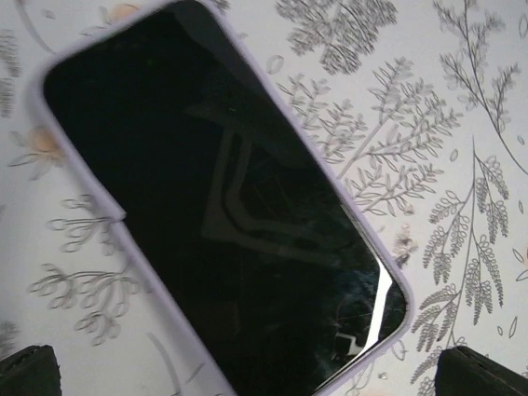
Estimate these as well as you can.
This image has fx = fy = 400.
### What's the remaining forward stroke to the lilac phone case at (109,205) (centimetres)?
About 5.4 cm.

### Teleop question: on the wrist feed, do I drive up or down to aim at the lilac phone case?
Up.

### How should I move, left or right, to get my gripper in line with the lilac phone case?
Left.

